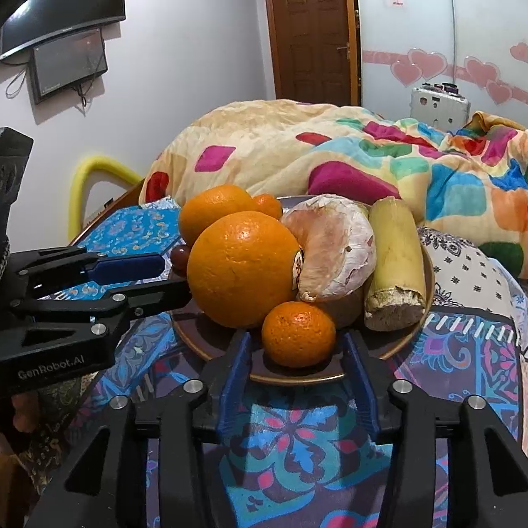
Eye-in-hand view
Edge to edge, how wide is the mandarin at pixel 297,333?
Around 1.3 inches, I'd say.

